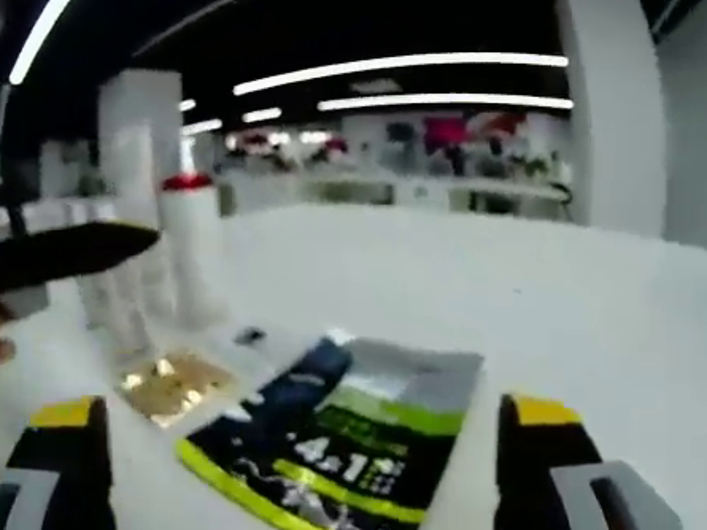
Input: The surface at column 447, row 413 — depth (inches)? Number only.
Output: 7.0
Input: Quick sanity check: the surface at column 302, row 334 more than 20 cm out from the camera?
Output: yes
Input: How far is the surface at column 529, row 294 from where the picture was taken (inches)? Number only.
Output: 14.9
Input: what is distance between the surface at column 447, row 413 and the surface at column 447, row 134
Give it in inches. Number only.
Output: 200.0
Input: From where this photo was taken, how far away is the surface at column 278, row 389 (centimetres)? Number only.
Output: 20.2
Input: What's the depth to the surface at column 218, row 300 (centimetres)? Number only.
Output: 28.3
